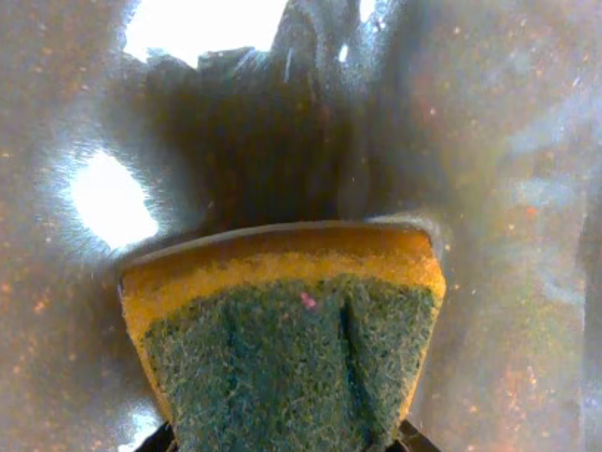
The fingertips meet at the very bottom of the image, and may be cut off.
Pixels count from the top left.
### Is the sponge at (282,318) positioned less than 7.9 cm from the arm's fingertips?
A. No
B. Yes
B. Yes

